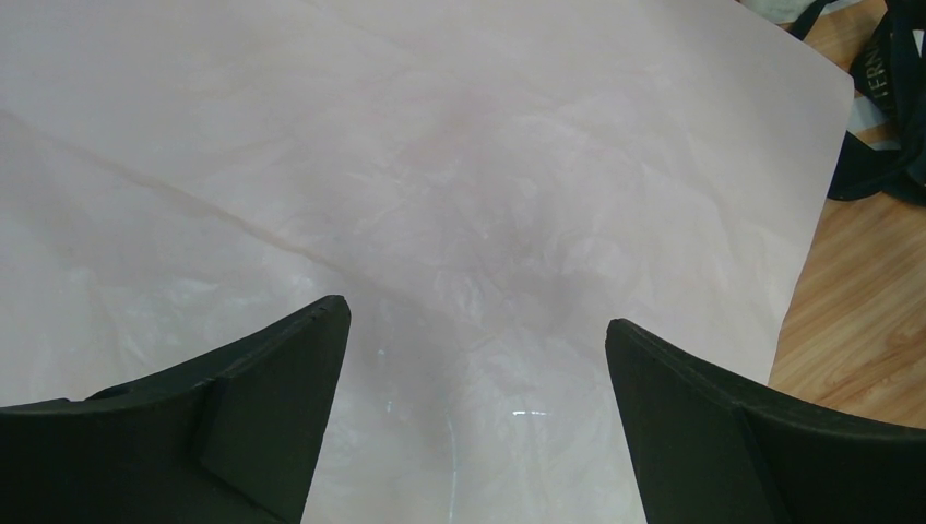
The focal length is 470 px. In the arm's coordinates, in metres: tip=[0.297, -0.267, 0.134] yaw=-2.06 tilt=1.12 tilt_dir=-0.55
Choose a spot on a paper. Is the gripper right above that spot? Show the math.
Paper: pixel (525, 169)
Where the gripper would land: (444, 349)
Offset right in the image ≈ 0.046 m
Offset up in the image ≈ 0.109 m
Image right, in the arm's axes = (cos(yaw), sin(yaw)) = (cos(-2.06), sin(-2.06)) = (-0.470, -0.883)
Image up, in the arm's axes = (-sin(yaw), cos(yaw)) = (0.883, -0.470)
Move = offset right × image right + offset up × image up = 0.046 × (-0.470, -0.883) + 0.109 × (0.883, -0.470) = (0.075, -0.092) m
Target = tip + move = (0.297, -0.267) + (0.075, -0.092) = (0.372, -0.359) m
Distance to move = √(0.075² + (-0.092)²) = 0.119 m
Lined up (within 0.02 m)? 0.119 ≥ 0.02, so no
